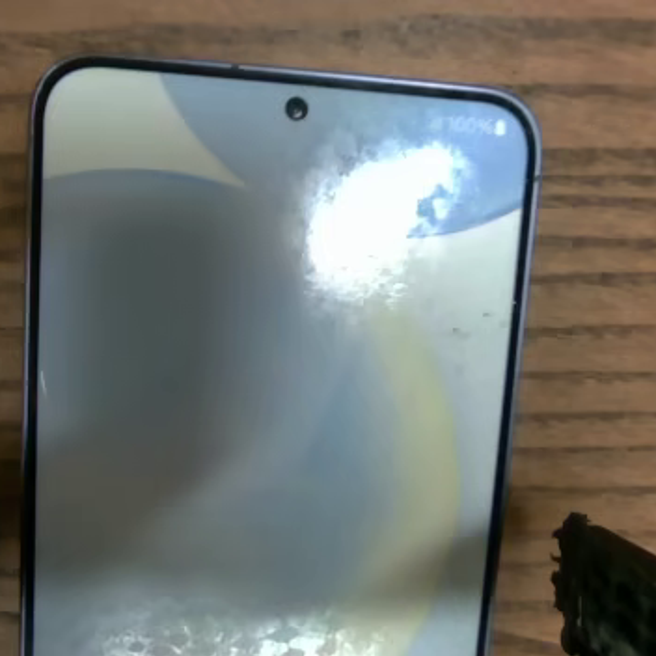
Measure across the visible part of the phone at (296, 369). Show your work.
Physical span ≈ 8.0 cm
Edges: (27, 363), (515, 374)
Apparent span = √((515 − 27)² + (374 − 363)²) = 488 px
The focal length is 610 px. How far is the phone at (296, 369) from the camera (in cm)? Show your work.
Depth = focal length × physical span / apparent span = 610 × 8.0 / 488 = 10.0 cm
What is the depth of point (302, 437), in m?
0.099
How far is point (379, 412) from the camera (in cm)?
10.0
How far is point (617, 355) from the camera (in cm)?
10.6
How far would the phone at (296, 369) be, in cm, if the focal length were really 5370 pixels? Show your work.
Depth = focal length × physical span / apparent span = 5370 × 8.0 / 488 = 88.0 cm
